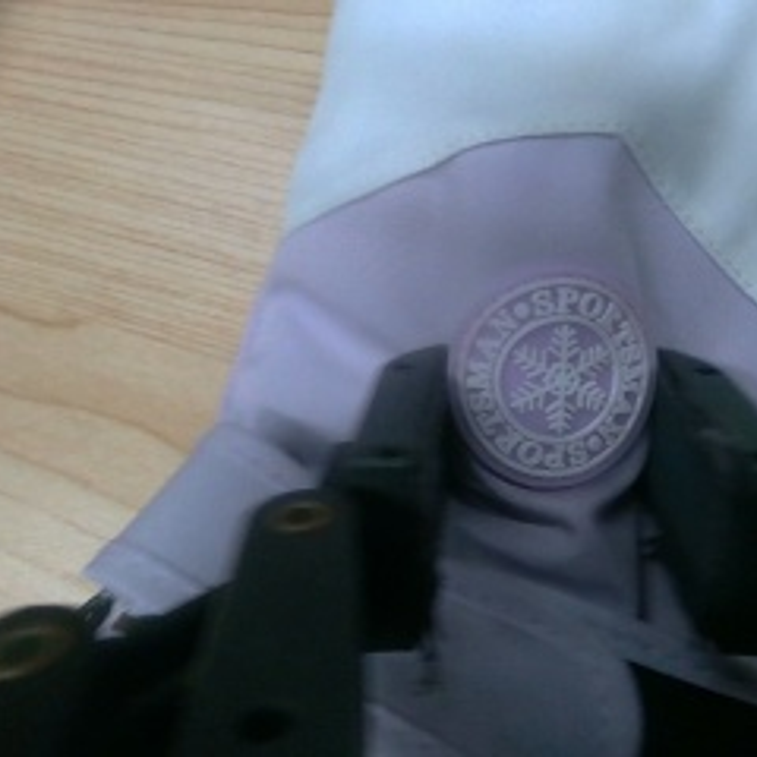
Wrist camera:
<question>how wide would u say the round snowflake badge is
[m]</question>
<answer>around 0.027 m</answer>
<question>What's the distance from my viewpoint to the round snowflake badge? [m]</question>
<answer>around 0.091 m</answer>
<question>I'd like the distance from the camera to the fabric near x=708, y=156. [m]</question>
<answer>around 0.114 m</answer>
